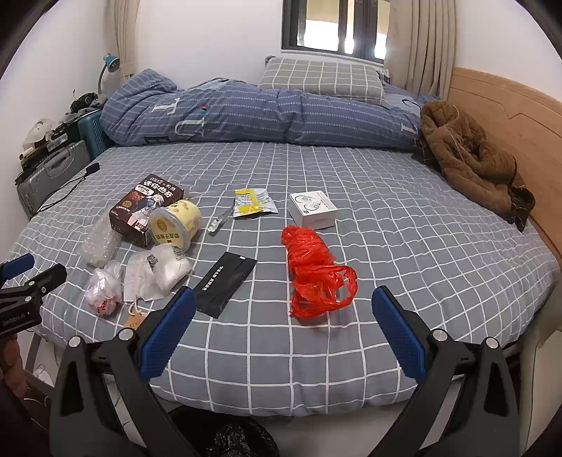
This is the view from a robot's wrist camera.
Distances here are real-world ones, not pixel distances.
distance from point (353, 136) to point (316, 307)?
My estimate is 789 millimeters.
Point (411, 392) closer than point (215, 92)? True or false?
True
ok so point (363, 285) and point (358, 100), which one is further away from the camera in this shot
Point (358, 100), I'd say.
